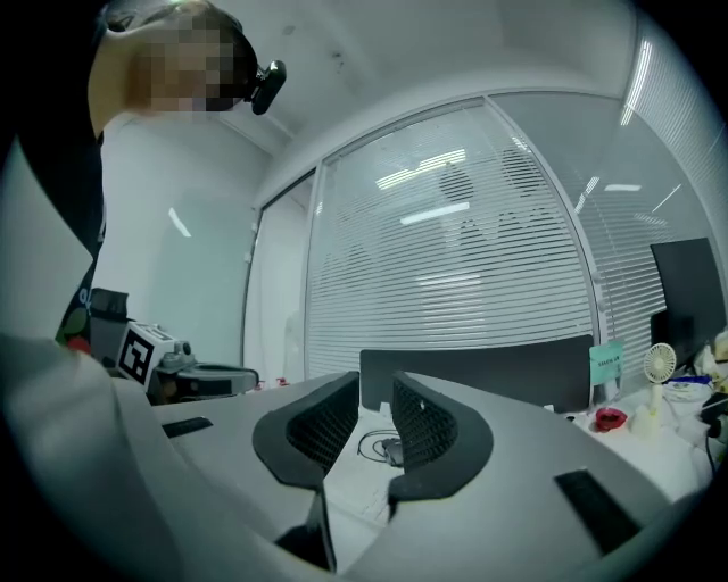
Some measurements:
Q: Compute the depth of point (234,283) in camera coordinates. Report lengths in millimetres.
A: 1322 millimetres.
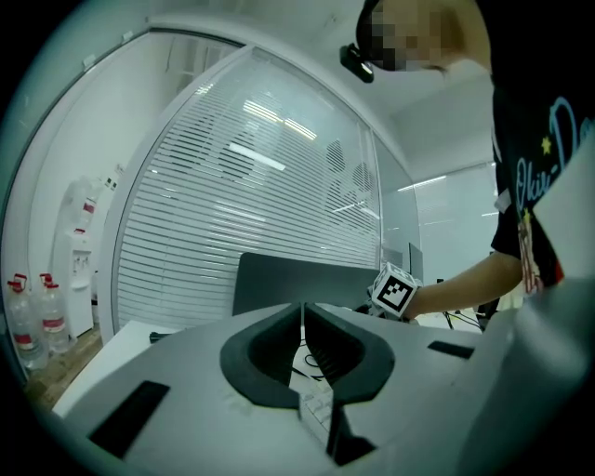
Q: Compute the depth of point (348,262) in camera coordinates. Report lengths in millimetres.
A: 725 millimetres.
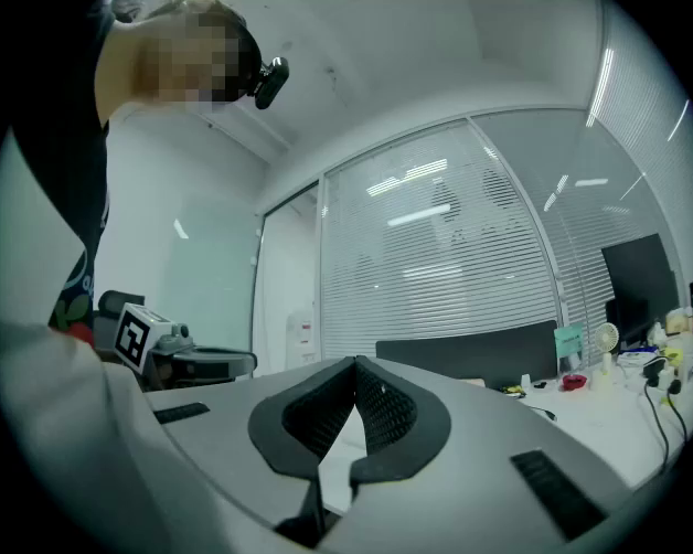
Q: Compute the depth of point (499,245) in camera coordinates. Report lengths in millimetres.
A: 600 millimetres.
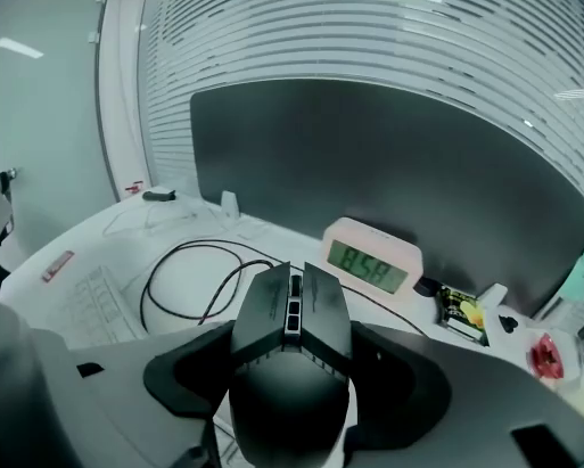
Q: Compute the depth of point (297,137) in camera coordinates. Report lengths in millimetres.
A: 226 millimetres.
